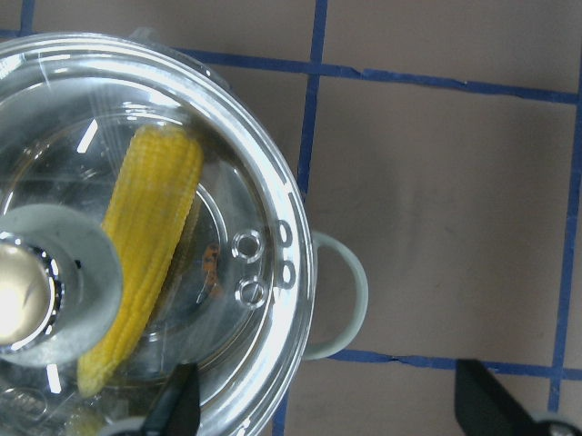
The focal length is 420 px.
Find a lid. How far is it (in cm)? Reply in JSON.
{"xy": [79, 93], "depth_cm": 25.0}
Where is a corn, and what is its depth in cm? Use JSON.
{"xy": [155, 191], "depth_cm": 25.7}
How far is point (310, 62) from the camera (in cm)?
35.4
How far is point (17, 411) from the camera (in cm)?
24.7
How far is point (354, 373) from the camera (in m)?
0.358
